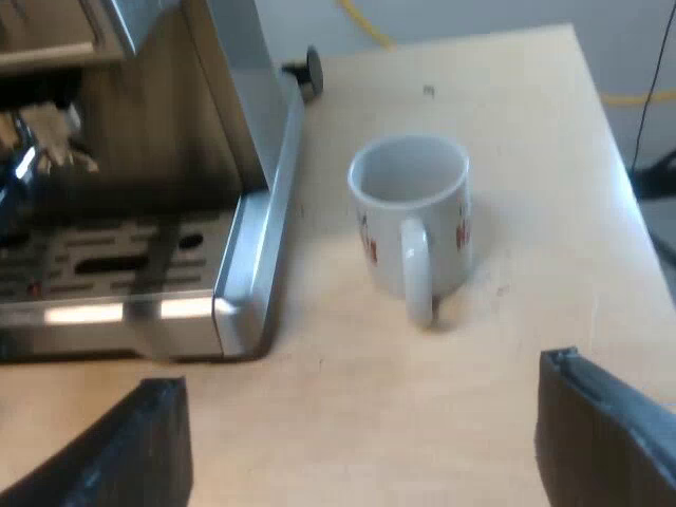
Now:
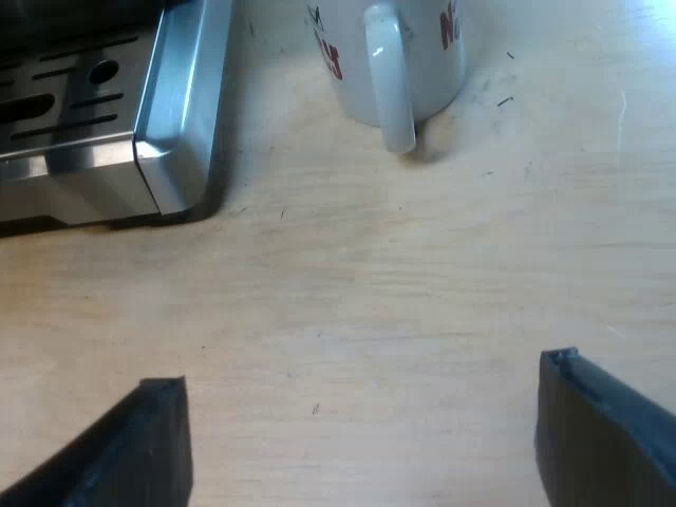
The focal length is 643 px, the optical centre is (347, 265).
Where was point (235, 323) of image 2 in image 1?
[276, 452]
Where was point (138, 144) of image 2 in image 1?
[217, 300]
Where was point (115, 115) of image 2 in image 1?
[199, 276]
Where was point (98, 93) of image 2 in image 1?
[186, 257]
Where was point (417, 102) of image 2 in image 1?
[435, 285]
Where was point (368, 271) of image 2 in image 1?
[388, 417]
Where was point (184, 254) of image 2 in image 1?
[236, 390]
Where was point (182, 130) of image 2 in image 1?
[250, 292]
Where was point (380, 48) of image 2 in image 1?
[411, 249]
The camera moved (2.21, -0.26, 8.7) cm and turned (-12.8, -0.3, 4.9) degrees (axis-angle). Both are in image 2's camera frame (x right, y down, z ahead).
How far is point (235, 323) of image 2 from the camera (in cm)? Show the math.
Match in image 1: (276, 452)
Lens distortion: small
With the camera's turn undone = (276, 452) rotated by (12.8, 0.3, -4.9) degrees = (292, 308)
Shift in x = 292 - 235 = 57 px
Pixels from centre = 292 - 347 = -55 px
Depth = (focal length × move right - pixels from centre × move ahead) / shift = (643 × 2.21 - (-55) × 8.7) / 57 = (1421.03 - (-478.5)) / 57 = 1899.53 / 57 = 33.3 cm
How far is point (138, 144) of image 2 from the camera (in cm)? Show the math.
Match in image 1: (217, 300)
Lens distortion: small
With the camera's turn undone = (217, 300) rotated by (12.8, 0.3, -4.9) degrees = (216, 167)
Shift in x = 216 - 138 = 78 px
Pixels from centre = 216 - 347 = -131 px
Depth = (focal length × move right - pixels from centre × move ahead) / shift = (643 × 2.21 - (-131) × 8.7) / 78 = (1421.03 - (-1139.7)) / 78 = 2560.73 / 78 = 32.8 cm
